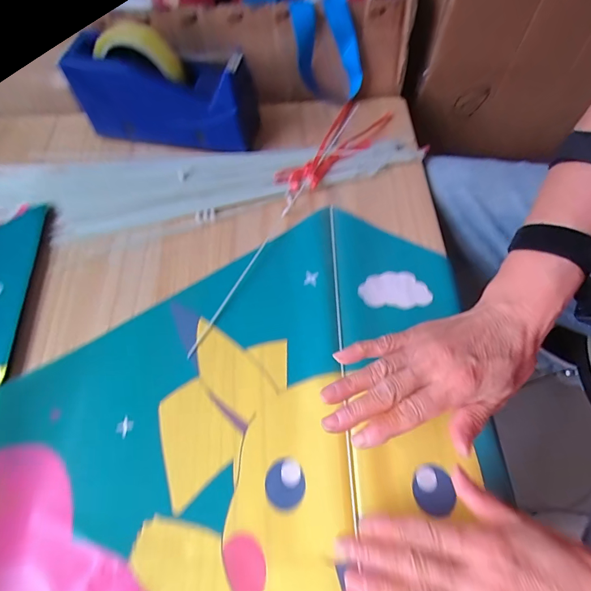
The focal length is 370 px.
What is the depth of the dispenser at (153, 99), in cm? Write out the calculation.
Opposite edges: (61, 71), (258, 103)
True size: about 23.2 cm
Size in pixels = sqrt((258 - 61)^2 + (103 - 71)^2) = 200 px
Depth = focal length * true size / size in pixels = 370 * 23.2 / 200 = 42.9 cm
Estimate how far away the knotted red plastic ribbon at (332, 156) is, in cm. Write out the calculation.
Opposite edges: (388, 111), (282, 217)
True size: about 17.9 cm
Size in pixels = sqrt((388 - 282)^2 + (217 - 111)^2) = 150 px
Depth = focal length * true size / size in pixels = 370 * 17.9 / 150 = 44.2 cm
